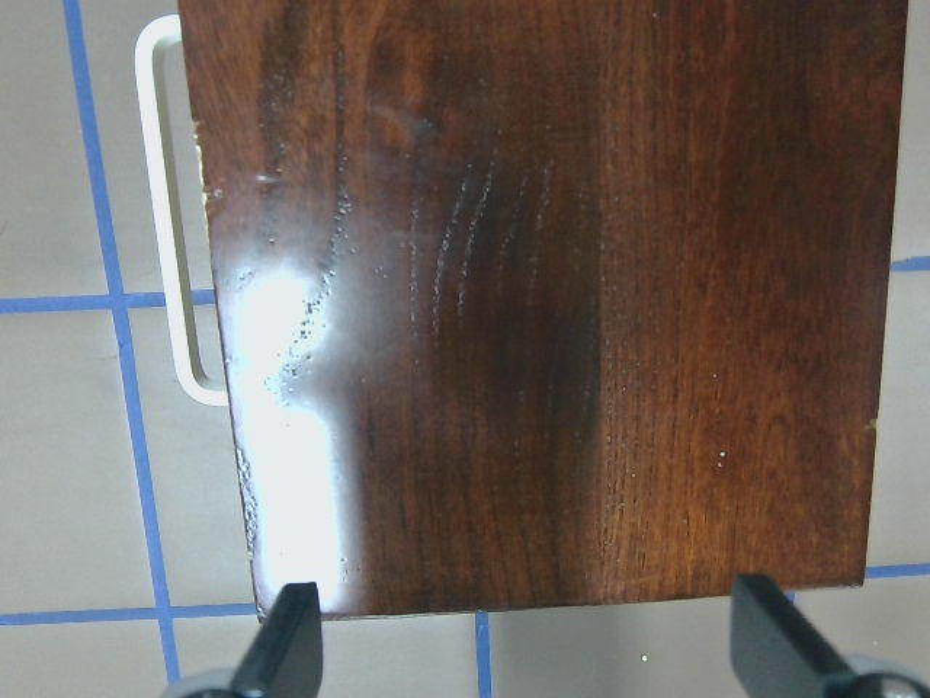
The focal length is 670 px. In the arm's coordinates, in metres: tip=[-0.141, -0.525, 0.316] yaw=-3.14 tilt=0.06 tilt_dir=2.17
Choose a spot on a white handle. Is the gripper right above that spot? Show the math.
White handle: at (163, 32)
Spot straight below the gripper: (492, 448)
Error right in the picture ~ -0.144 m
Error up in the picture ~ 0.180 m
Picture right, in the arm's axes = (cos(yaw), sin(yaw)) = (cos(-3.14), sin(-3.14)) = (-1.000, -0.002)
Picture up, in the arm's axes = (-sin(yaw), cos(yaw)) = (0.002, -1.000)
Move = error right * picture right + error up * picture up = -0.144 * (-1.000, -0.002) + 0.180 * (0.002, -1.000) = (0.144, -0.180) m
New position = tip + move = (-0.141, -0.525) + (0.144, -0.180) = (0.003, -0.705) m
Length of the move = sqrt(0.144**2 + (-0.180)**2) = 0.231 m
Lined up (within 0.02 m)? 0.231 >= 0.02, so no
